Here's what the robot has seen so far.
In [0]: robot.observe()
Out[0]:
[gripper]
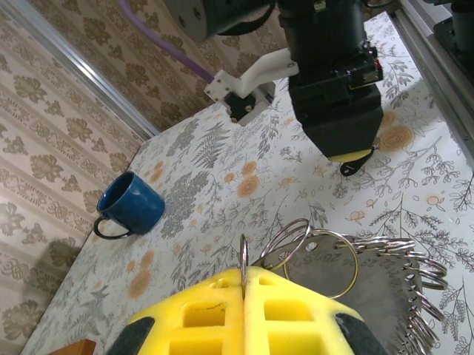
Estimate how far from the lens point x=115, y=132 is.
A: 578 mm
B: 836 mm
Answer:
B: 836 mm
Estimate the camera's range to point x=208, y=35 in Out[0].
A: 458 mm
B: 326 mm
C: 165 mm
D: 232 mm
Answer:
C: 165 mm
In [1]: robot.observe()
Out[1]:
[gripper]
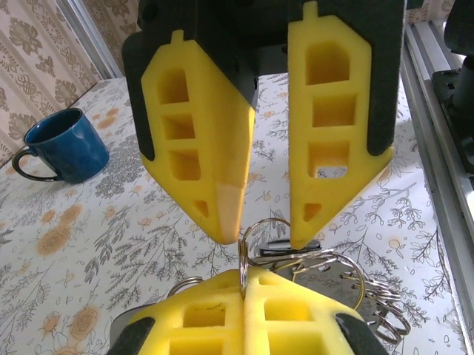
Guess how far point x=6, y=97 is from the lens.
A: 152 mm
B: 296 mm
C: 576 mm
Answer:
C: 576 mm
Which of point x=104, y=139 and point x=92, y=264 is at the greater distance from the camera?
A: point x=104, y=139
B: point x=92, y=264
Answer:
A: point x=104, y=139
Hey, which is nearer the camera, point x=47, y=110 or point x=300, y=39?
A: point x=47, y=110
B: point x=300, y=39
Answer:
B: point x=300, y=39
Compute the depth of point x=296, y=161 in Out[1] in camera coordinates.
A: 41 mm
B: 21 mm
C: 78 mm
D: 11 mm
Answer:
C: 78 mm
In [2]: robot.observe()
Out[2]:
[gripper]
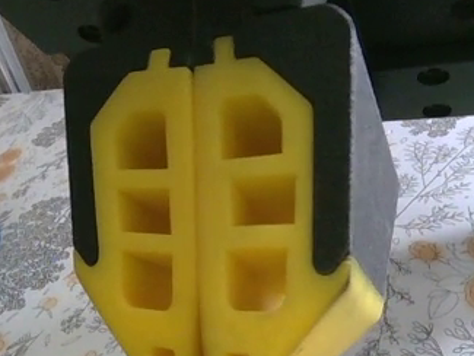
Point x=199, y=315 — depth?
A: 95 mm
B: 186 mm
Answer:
A: 95 mm
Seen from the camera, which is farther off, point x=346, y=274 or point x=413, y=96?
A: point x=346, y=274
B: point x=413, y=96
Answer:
B: point x=413, y=96
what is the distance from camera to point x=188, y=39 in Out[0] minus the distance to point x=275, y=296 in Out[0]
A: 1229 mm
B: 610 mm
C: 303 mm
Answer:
B: 610 mm
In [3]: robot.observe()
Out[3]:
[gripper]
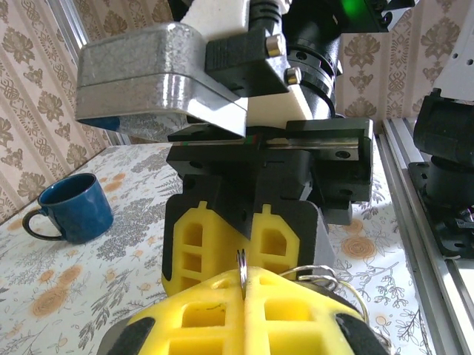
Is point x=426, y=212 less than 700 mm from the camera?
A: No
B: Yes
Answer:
B: Yes
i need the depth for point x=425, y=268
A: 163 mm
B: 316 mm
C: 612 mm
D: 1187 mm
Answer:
B: 316 mm
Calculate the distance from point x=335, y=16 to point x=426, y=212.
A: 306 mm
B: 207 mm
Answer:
A: 306 mm
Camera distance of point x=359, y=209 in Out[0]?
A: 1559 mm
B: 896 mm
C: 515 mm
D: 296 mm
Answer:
D: 296 mm
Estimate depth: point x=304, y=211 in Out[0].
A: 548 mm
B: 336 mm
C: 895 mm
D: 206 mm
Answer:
B: 336 mm
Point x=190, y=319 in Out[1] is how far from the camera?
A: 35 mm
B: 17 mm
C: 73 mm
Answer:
C: 73 mm
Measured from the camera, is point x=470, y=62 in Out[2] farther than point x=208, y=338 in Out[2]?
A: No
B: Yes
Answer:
B: Yes
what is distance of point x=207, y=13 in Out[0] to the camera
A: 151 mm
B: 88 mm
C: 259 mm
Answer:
A: 151 mm
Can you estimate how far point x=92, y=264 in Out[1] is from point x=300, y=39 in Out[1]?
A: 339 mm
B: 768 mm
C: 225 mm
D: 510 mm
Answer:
A: 339 mm
